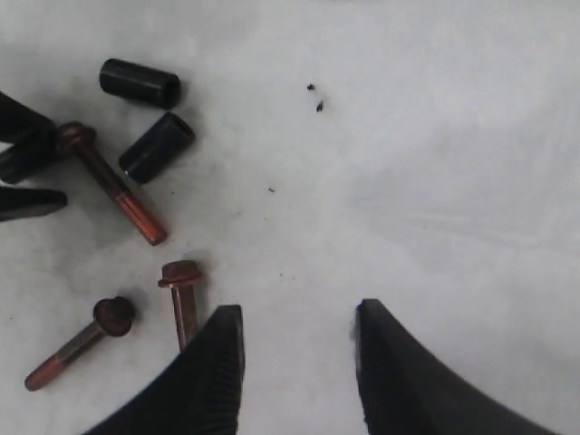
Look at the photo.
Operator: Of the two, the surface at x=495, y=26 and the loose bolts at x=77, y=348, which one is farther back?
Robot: The loose bolts at x=77, y=348.
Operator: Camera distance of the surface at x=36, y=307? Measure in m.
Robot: Maybe 0.237 m.
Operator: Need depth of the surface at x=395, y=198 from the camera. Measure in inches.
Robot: I'd estimate 7.6 in.
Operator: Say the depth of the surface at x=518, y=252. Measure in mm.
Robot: 182 mm or so.
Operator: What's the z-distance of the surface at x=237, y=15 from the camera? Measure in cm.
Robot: Depth: 20.9 cm.
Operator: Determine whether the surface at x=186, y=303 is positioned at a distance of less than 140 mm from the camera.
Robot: Nope
